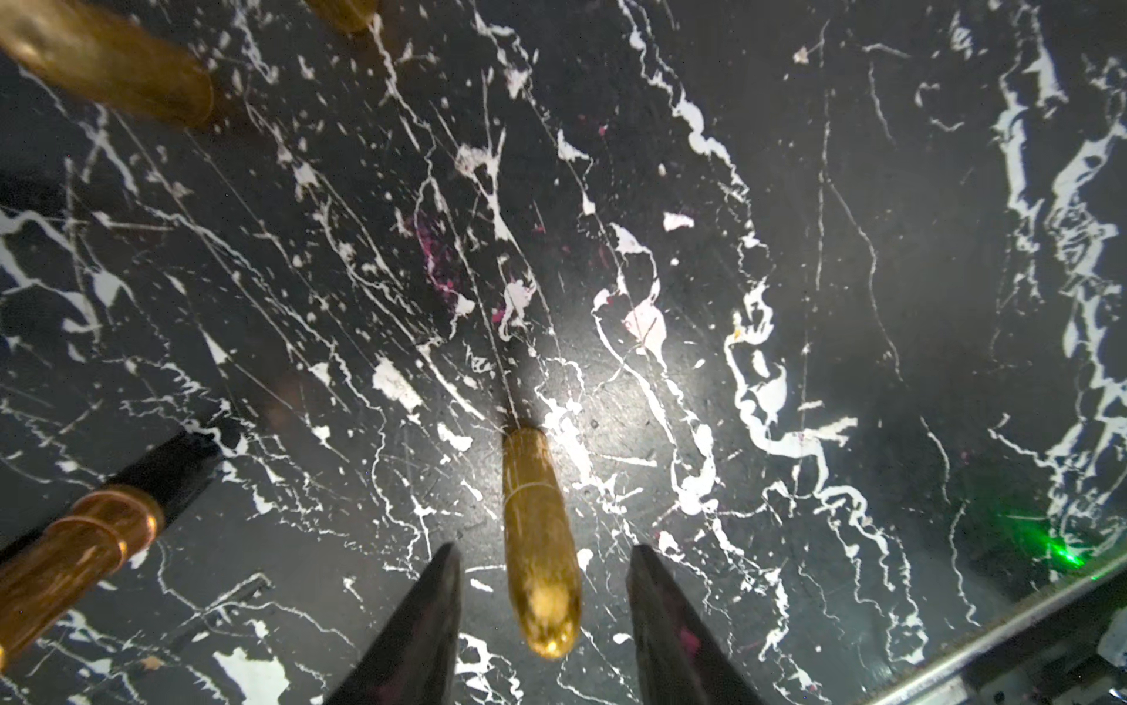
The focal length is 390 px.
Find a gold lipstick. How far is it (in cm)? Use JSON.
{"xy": [540, 536], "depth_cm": 10.0}
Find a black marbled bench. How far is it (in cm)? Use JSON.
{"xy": [854, 244], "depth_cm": 14.4}
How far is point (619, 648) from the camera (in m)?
0.187
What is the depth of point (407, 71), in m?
0.113
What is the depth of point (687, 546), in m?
0.175
